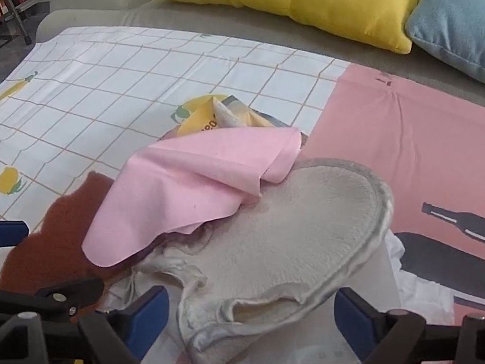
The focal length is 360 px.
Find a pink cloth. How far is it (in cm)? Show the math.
Position in the image: (192, 187)
Endpoints: (169, 138), (204, 223)
Size in pixels = sqrt((204 - 169)^2 + (223 - 138)^2) = 92 px
Real size: about 6.0 cm
Distance from the camera = focal length * real size / size in pixels = 360 * 6.0 / 92 = 23.5 cm
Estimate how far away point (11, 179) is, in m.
0.304
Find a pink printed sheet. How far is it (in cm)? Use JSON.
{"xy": [449, 154], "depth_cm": 29.7}
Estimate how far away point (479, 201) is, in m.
0.262
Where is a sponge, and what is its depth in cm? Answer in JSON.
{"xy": [53, 240], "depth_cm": 21.5}
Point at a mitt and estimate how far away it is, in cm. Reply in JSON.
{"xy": [287, 245], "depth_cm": 19.7}
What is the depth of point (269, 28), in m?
0.469
